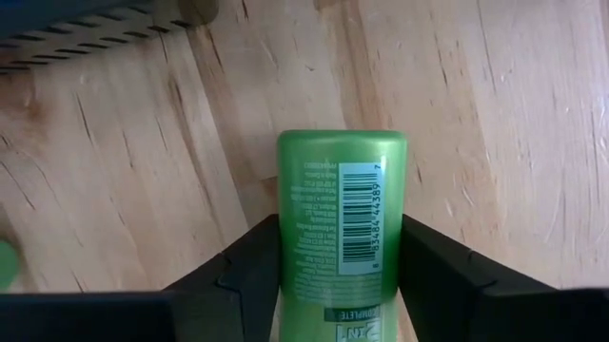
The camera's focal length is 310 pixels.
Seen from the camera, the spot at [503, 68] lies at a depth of 9.7 cm.
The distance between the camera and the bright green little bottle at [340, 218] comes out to 8.0 cm.
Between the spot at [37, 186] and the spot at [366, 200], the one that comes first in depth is the spot at [366, 200].
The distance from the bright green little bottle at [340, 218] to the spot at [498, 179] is 5.9 cm.
